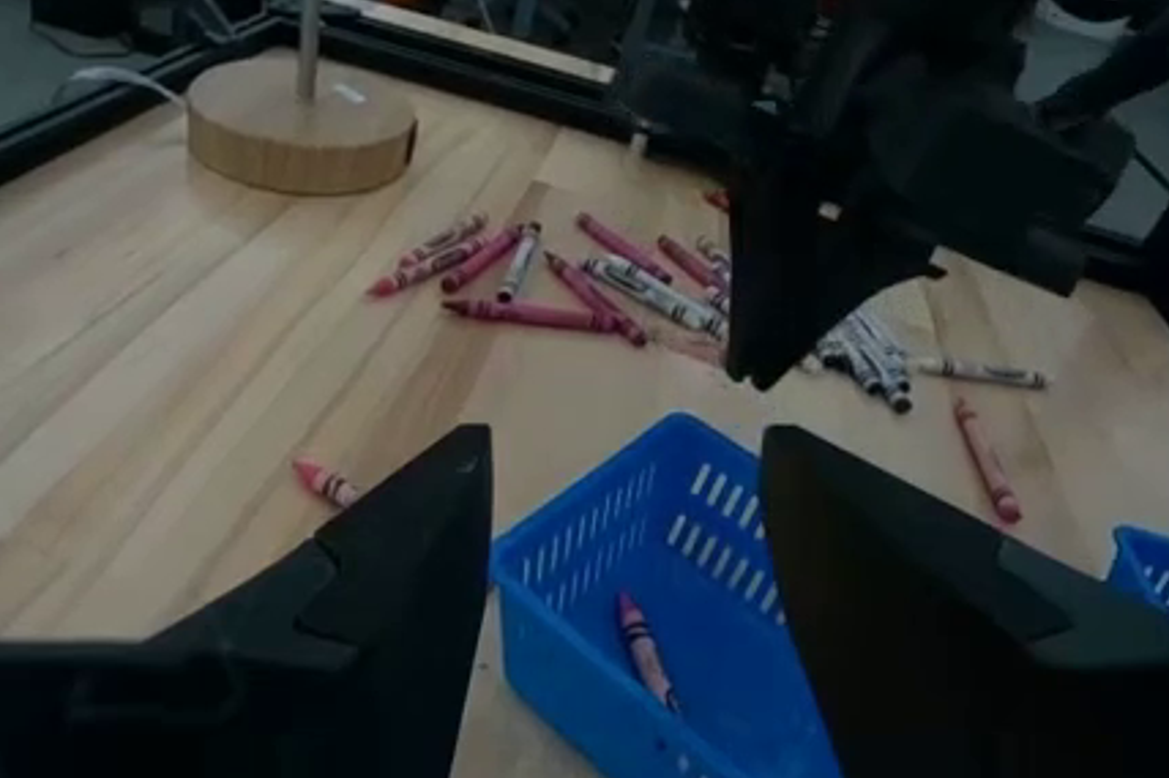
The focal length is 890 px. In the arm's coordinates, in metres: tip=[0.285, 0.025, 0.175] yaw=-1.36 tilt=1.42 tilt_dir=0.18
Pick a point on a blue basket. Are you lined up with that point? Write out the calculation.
Blue basket: pixel (648, 536)
Going straight down, the gripper lands: below the image
Offset right in the image ≈ 0.058 m
Offset up in the image ≈ 0.168 m
Image right, in the arm's axes = (cos(yaw), sin(yaw)) = (cos(-1.36), sin(-1.36)) = (0.209, -0.978)
Image up, in the arm's axes = (-sin(yaw), cos(yaw)) = (0.978, 0.209)
Move = offset right × image right + offset up × image up = 0.058 × (0.209, -0.978) + 0.168 × (0.978, 0.209) = (0.176, -0.022) m
New position = tip + move = (0.285, 0.025) + (0.176, -0.022) = (0.461, 0.003) m
Distance to move = √(0.176² + (-0.022)²) = 0.177 m
Lined up (within 0.02 m)? 0.177 ≥ 0.02, so no
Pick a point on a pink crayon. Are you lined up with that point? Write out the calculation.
Pink crayon: pixel (613, 241)
Going straight down, the gripper lands: below the image
Offset right in the image ≈ 0.054 m
Offset up in the image ≈ 0.420 m
Image right, in the arm's axes = (cos(yaw), sin(yaw)) = (cos(-1.36), sin(-1.36)) = (0.209, -0.978)
Image up, in the arm's axes = (-sin(yaw), cos(yaw)) = (0.978, 0.209)
Move = offset right × image right + offset up × image up = 0.054 × (0.209, -0.978) + 0.420 × (0.978, 0.209) = (0.422, 0.035) m
New position = tip + move = (0.285, 0.025) + (0.422, 0.035) = (0.707, 0.060) m
Distance to move = √(0.422² + 0.035²) = 0.423 m
Lined up (within 0.02 m)? 0.423 ≥ 0.02, so no
